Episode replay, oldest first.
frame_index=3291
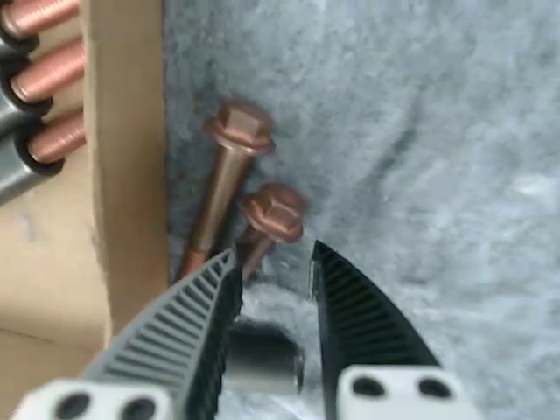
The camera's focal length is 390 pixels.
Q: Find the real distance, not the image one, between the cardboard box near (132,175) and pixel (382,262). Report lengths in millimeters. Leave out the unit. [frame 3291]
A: 80
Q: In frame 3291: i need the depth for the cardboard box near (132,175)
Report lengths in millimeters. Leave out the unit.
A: 114
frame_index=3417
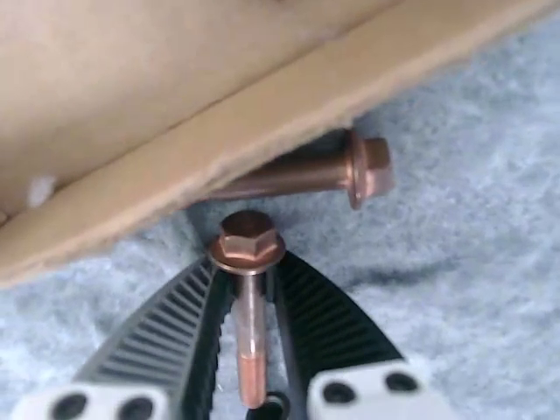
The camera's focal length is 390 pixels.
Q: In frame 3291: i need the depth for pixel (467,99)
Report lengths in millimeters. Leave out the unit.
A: 106
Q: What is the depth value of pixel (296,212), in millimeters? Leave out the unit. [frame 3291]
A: 120
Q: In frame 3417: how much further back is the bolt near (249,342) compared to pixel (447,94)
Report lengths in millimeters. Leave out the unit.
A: 27
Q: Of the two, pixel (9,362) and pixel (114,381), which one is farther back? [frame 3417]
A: pixel (9,362)
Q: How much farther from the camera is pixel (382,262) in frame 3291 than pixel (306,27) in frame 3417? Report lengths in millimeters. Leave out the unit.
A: 41
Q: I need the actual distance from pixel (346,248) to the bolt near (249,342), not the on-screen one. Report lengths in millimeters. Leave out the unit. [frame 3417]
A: 42
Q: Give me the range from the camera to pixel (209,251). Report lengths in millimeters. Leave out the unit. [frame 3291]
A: 136
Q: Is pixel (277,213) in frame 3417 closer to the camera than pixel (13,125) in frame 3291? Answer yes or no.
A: yes
